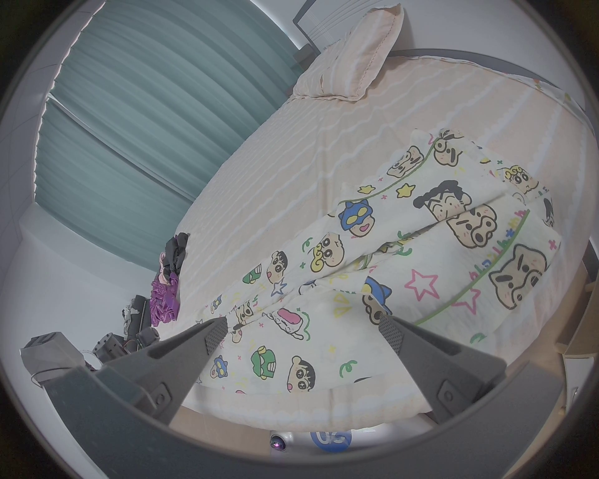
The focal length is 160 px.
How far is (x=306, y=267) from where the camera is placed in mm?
178

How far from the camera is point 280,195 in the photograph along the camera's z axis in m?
0.339

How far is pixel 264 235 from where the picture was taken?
0.310 metres

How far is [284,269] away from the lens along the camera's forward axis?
23.1 cm

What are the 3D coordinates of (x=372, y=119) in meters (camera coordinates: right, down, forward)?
(0.150, -0.245, 0.264)

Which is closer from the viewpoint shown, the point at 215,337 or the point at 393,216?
the point at 215,337

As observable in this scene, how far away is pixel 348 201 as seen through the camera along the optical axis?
0.189 m

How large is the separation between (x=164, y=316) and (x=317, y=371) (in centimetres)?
67.5

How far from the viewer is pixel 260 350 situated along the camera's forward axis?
0.189 metres

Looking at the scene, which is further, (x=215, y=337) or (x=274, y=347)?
(x=274, y=347)

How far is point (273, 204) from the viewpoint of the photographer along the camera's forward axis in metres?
0.342

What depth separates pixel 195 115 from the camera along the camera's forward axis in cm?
101.0

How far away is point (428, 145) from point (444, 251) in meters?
0.122

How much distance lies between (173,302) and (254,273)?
469 mm

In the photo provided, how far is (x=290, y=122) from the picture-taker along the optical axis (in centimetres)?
56.5

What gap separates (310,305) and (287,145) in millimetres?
467

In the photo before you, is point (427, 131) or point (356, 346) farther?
point (427, 131)

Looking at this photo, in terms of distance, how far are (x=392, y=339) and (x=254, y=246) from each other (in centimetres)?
28.1

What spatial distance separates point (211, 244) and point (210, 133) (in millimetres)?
1272

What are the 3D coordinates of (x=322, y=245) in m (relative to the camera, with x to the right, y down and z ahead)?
(0.025, 0.007, 0.174)

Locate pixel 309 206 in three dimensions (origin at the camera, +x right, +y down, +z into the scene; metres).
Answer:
(0.017, -0.055, 0.265)

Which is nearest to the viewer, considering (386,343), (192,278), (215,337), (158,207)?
(215,337)

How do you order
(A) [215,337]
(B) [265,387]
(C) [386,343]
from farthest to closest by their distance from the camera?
1. (B) [265,387]
2. (C) [386,343]
3. (A) [215,337]
